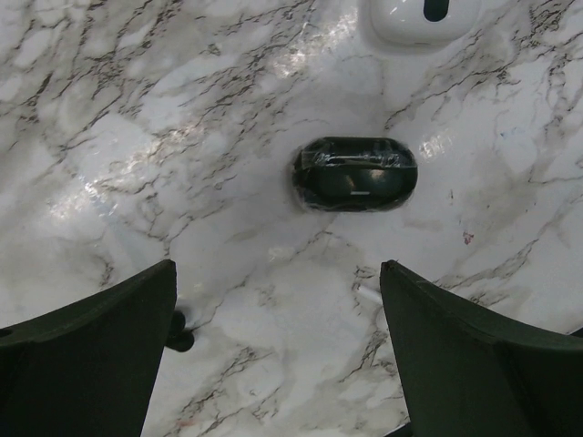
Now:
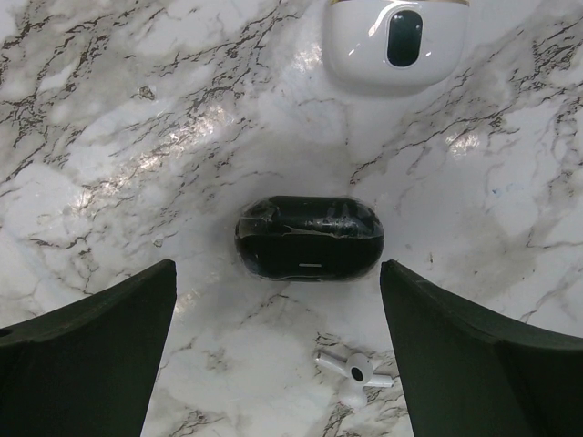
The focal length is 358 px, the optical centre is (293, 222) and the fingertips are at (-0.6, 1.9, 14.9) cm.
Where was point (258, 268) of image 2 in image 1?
[316, 197]
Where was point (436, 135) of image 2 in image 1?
[455, 86]
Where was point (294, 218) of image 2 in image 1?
[347, 151]
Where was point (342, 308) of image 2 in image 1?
[378, 241]
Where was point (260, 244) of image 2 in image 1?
[319, 175]
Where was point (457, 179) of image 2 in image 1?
[472, 124]
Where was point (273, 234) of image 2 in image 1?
[330, 165]
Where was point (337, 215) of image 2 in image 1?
[382, 148]
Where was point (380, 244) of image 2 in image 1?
[415, 175]
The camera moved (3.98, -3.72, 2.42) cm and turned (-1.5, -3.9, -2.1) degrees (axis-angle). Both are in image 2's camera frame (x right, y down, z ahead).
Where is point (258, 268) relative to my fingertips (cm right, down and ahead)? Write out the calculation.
Match in image 1: (316, 197)
Lens distortion: small
With the camera's turn undone = (316, 197) rotated by (1.5, 3.9, 2.1) degrees = (342, 189)
Shift in x = 342 − 258 = 84 px
Pixels from centre = 342 − 293 = 49 px
Depth = (focal length × move right − pixels from centre × move ahead) / shift = (358 × 3.98 − 49 × 2.42) / 84 = (1424.84 − 118.58) / 84 = 1306.26 / 84 = 15.6 cm
Right of the camera = (x − centre x) × depth / focal length = (258 − 293) × 15.6 / 358 = -1.5 cm
Down from the camera = (y − centre y) × depth / focal length = (268 − 222) × 15.6 / 358 = 2.0 cm
Offset = (right, down, depth) − fingertips = (-1.5, 2.0, 15.6) − (-0.6, 1.9, 14.9) = (-0.9, 0.1, 0.7) cm
Between the fingers? yes
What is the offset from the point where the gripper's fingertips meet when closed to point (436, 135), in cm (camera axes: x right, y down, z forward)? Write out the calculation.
Match in image 1: (455, 86)
Lens distortion: small
With the camera's turn undone = (455, 86) rotated by (1.5, 3.9, 2.1) degrees = (493, 77)
Shift in y = 77 − 135 = -58 px
Pixels from centre = 77 − 222 = -145 px
Depth = (focal length × move down − pixels from centre × move ahead) / shift = (358 × (-3.72) − (-145) × 2.42) / (-58) = (-1331.76 − (-350.9)) / (-58) = -980.86 / (-58) = 16.9 cm
Right of the camera = (x − centre x) × depth / focal length = (436 − 293) × 16.9 / 358 = 6.8 cm
Down from the camera = (y − centre y) × depth / focal length = (135 − 222) × 16.9 / 358 = -4.1 cm
Offset = (right, down, depth) − fingertips = (6.8, -4.1, 16.9) − (-0.6, 1.9, 14.9) = (7.4, -6.0, 2.0) cm
Between the fingers? no
